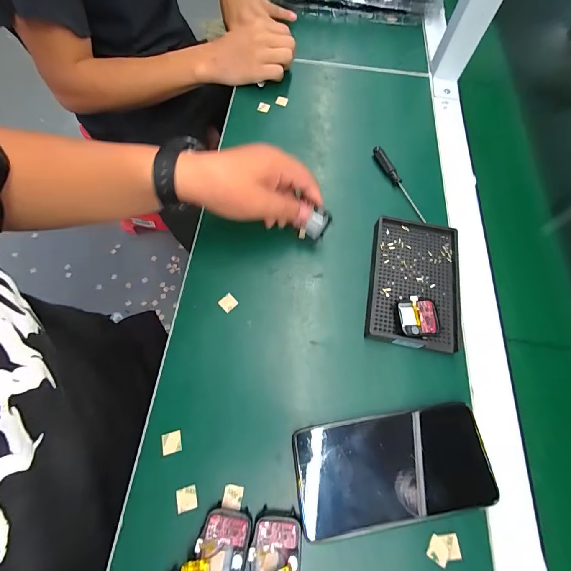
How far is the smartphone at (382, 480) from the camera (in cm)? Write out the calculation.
Edges: (297, 491), (487, 456)
True span across the view ≈ 16.5 cm
Apparent span = √((487 - 297)² + (491 - 456)²) = 193 px
Focal length ≈ 330 px
Depth = focal length × true span / apparent span = 330 × 16.5 / 193 = 28.2 cm
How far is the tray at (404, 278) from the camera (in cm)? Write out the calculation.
Edges: (412, 221), (412, 346)
True span across the view ≈ 13.4 cm
Apparent span = 346 - 221 = 125 px
Depth = focal length × true span / apparent span = 330 × 13.4 / 125 = 35.4 cm
